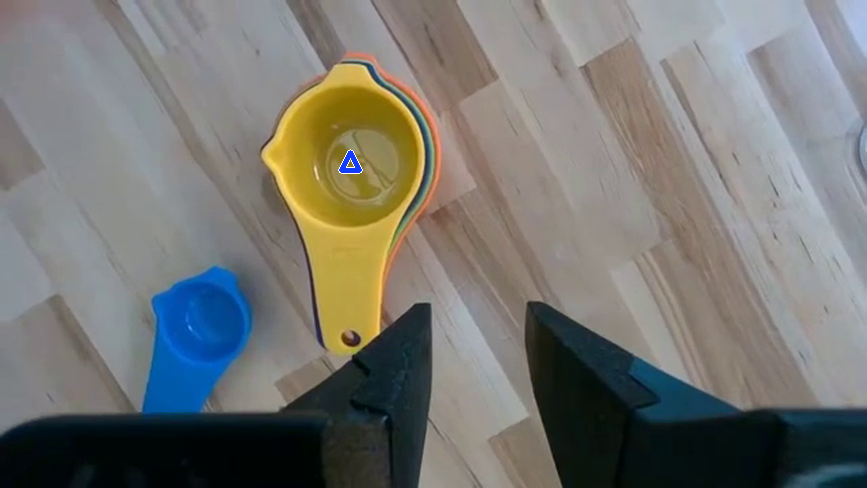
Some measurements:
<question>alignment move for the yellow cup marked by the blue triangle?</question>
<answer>6.2 cm left; 1.2 cm up</answer>
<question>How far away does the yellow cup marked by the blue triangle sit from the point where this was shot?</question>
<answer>about 24.6 cm</answer>
